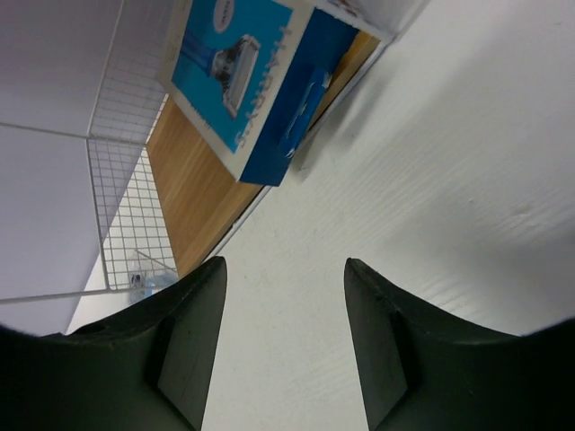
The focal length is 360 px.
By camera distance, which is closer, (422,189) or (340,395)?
(422,189)

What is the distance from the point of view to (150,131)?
0.43 meters

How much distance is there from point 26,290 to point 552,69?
84.4 centimetres

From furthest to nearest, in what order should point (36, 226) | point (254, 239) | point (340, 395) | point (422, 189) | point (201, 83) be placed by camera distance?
point (36, 226)
point (254, 239)
point (201, 83)
point (340, 395)
point (422, 189)

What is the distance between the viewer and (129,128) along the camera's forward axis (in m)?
0.42

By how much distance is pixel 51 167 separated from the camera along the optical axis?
1.518 feet

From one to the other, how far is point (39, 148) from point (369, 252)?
0.43 m

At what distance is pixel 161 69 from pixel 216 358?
0.902 feet

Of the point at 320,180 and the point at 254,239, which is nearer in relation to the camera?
the point at 320,180

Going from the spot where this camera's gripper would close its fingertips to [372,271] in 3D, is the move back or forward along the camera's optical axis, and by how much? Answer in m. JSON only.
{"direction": "back", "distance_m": 0.028}

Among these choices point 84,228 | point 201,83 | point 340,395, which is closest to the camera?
point 340,395

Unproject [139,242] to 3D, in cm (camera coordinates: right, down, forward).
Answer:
(-20.4, 4.0, 49.2)

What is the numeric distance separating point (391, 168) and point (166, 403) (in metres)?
0.16

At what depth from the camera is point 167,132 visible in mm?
399

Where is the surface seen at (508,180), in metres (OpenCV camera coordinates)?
(0.097, -0.015, 0.152)

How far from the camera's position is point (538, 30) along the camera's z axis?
145 mm

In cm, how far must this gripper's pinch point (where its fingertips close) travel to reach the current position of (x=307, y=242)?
9.6

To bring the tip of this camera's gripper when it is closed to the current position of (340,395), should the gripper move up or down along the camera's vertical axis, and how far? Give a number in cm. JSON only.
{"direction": "down", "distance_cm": 9.4}

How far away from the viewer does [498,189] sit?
15.4cm

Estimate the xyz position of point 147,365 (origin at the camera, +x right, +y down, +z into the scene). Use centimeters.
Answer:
(-2.7, 3.0, 6.9)

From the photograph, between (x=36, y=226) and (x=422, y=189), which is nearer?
(x=422, y=189)

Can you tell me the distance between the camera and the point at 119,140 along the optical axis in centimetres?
42.8

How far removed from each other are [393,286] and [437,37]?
0.14 m

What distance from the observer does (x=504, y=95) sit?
154 mm

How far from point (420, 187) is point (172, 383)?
149 mm

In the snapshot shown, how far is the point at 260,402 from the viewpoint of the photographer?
279mm

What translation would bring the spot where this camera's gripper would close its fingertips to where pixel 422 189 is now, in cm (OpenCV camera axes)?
(7.3, -3.1, 3.2)
